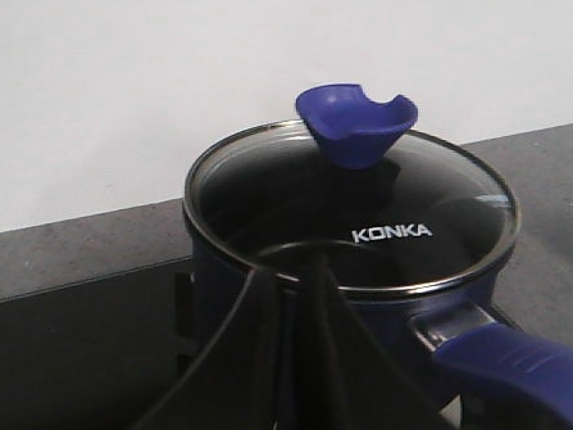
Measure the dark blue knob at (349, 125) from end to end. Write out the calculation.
True size ≈ 5.0 cm
Edge pixels: (299, 113), (398, 137)
Apparent size = √((398 − 299)² + (137 − 113)²) = 102 px
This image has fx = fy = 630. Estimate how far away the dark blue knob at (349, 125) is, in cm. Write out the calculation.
Distance = focal length × true size / apparent size = 630 × 5.0 / 102 = 30.9 cm
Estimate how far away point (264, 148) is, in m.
0.358
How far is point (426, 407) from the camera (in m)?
0.062
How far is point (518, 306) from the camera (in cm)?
47.8
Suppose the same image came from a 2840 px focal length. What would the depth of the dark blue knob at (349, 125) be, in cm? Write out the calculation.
Distance = focal length × true size / apparent size = 2840 × 5.0 / 102 = 139.2 cm
